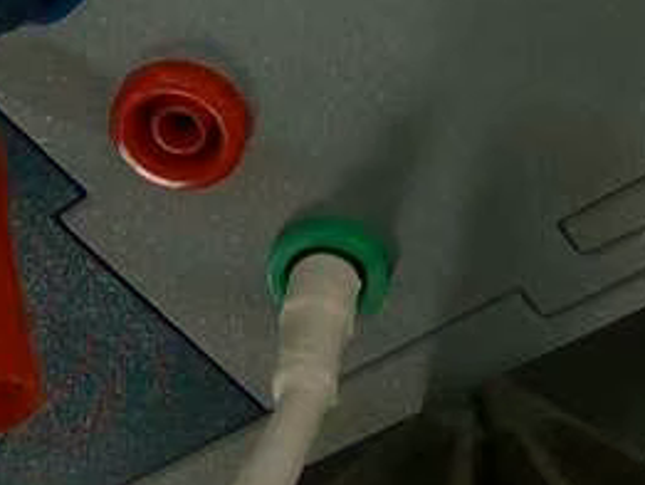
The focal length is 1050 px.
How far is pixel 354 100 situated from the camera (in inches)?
4.23

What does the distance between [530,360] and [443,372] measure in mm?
11

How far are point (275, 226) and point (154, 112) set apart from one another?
19mm

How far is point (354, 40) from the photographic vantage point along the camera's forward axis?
4.06 inches

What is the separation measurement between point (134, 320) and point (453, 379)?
0.040 meters

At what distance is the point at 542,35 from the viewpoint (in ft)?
0.329

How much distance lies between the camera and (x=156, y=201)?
0.388ft

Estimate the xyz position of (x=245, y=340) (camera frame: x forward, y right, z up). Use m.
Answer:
(0.129, -0.009, -0.012)

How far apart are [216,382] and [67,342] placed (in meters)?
0.019

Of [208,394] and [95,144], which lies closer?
[95,144]

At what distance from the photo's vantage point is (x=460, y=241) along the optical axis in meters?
0.117

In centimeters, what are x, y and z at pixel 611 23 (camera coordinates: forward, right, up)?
(9.9, 2.8, 2.1)

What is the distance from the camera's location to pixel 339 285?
0.115m

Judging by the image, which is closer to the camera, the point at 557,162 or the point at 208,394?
the point at 557,162

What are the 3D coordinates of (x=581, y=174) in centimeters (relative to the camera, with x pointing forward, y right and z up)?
(10.9, 2.8, 0.7)

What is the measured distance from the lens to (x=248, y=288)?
12.4 centimetres

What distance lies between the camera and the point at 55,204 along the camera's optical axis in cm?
12.0

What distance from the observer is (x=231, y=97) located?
0.108 m

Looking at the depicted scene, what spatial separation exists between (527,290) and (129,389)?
0.174ft

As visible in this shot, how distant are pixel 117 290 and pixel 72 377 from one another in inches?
0.66
